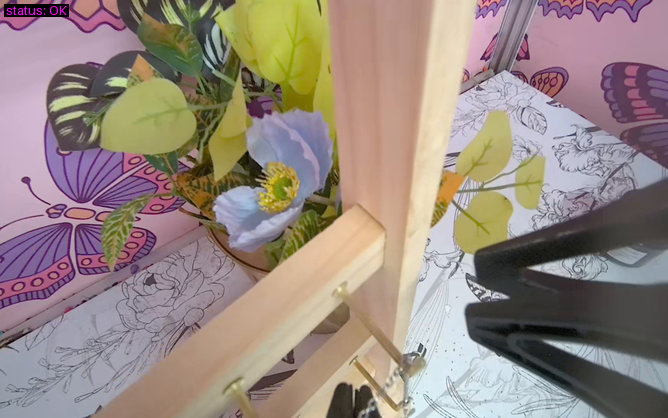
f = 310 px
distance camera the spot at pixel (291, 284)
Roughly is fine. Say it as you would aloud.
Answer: nine centimetres
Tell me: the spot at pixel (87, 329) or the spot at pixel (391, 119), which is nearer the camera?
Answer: the spot at pixel (391, 119)
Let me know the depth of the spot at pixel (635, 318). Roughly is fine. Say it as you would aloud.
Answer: six centimetres
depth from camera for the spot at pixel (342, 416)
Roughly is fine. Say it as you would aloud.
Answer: eight centimetres
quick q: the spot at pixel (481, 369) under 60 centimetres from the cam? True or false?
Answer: true
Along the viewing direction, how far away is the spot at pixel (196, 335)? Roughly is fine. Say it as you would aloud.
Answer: eight centimetres
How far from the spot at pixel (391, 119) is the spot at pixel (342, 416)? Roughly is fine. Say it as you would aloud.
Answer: seven centimetres
